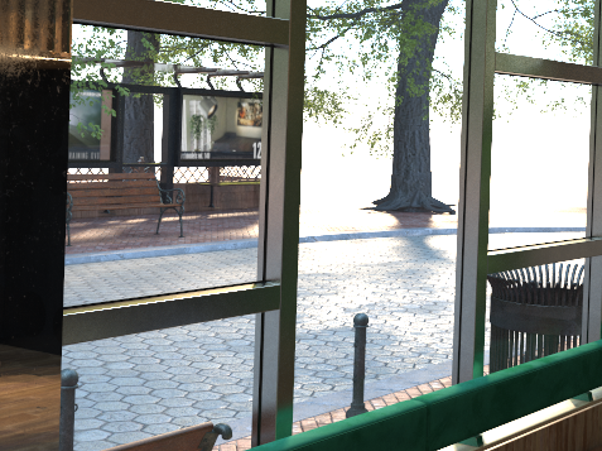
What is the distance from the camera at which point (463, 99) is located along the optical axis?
12.3 ft

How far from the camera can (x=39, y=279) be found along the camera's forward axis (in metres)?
2.02

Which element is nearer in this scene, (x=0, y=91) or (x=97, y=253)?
(x=0, y=91)

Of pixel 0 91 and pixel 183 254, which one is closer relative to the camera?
pixel 0 91

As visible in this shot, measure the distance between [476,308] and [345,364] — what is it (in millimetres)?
629

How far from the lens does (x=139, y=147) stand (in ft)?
8.95

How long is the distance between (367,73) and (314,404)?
0.97 m

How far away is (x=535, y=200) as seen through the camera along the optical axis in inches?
164

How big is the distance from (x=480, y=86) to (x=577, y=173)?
0.88 metres

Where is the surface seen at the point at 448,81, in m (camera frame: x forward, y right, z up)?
(3.66, 0.48, 0.47)

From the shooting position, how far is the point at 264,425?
3.11m

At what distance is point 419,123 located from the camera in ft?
11.7

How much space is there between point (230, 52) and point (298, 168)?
366 millimetres

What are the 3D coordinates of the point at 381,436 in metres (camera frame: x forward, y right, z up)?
(3.19, 0.23, -0.59)

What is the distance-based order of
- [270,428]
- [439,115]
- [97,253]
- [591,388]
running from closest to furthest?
[97,253] → [270,428] → [439,115] → [591,388]

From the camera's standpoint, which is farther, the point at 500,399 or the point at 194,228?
the point at 500,399

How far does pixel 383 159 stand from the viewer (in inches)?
135

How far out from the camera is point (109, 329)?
2.64m

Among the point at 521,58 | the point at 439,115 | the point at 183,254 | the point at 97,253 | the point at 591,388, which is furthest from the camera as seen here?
the point at 591,388

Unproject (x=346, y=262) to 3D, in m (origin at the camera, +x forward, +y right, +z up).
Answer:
(3.34, 0.14, -0.11)

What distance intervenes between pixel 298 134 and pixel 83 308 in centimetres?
76

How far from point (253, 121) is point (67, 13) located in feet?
3.38

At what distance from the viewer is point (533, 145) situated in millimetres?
4108
